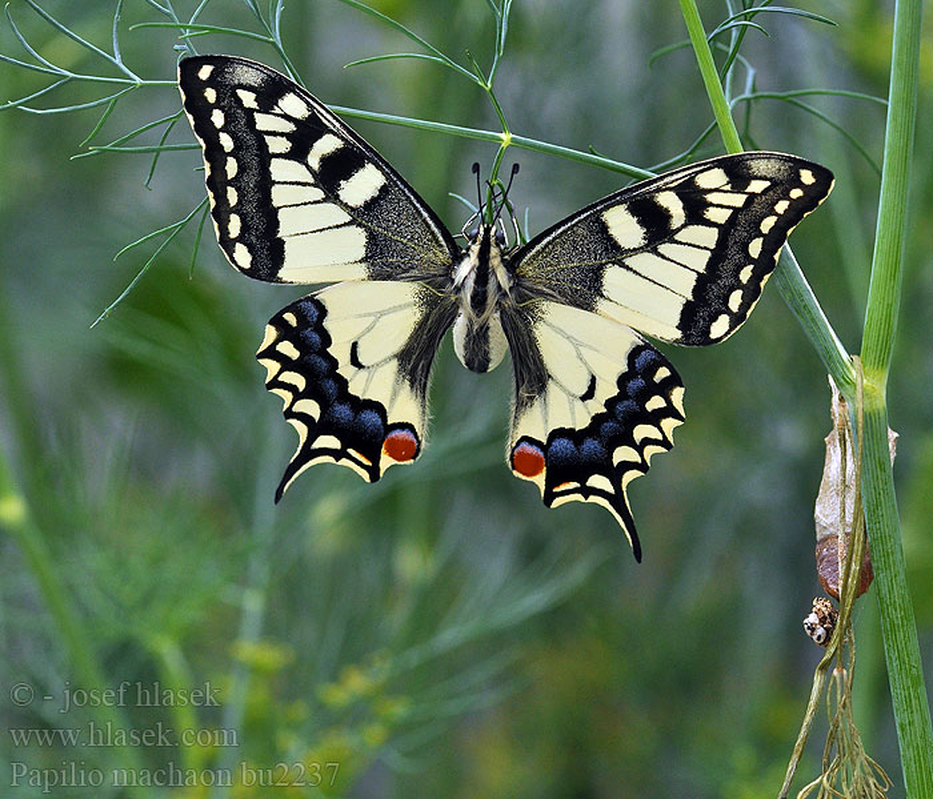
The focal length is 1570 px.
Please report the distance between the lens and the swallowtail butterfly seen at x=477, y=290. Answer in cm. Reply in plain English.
Close to 17.7 cm.
